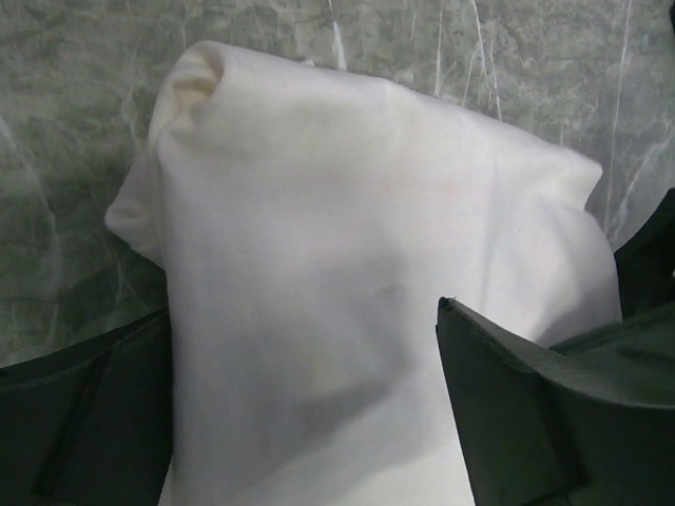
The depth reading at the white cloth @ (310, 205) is 6.0 in.
